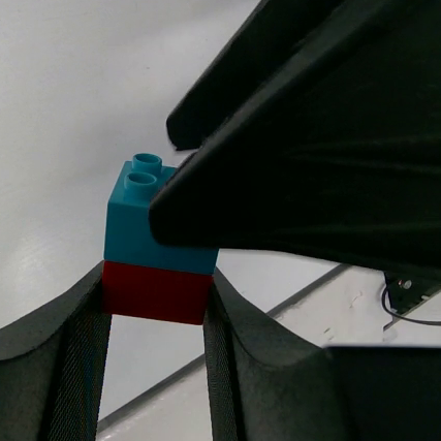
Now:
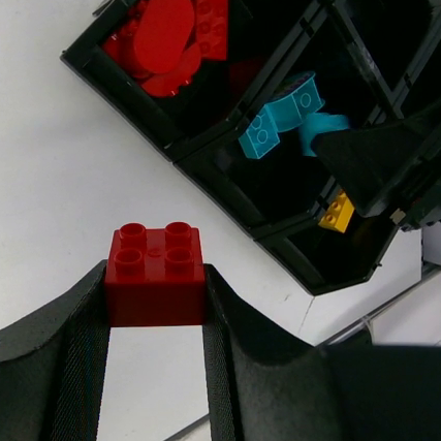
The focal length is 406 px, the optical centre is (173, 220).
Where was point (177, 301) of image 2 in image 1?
moved
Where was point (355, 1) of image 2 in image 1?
out of view
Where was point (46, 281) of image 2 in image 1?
[126, 102]
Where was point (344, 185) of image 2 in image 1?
moved
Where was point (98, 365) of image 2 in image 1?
on the gripper
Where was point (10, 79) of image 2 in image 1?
out of view
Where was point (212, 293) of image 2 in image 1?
on the gripper
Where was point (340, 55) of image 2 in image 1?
out of view
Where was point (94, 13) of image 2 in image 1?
out of view
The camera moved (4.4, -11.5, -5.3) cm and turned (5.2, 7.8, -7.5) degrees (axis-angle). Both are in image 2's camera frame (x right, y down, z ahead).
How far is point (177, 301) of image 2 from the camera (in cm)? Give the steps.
In image 1: it moved, so can't triangulate
Depth by eye ~ 13.0 cm
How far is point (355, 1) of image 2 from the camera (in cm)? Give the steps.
In image 1: out of view, so can't triangulate
Depth by eye ~ 44.3 cm
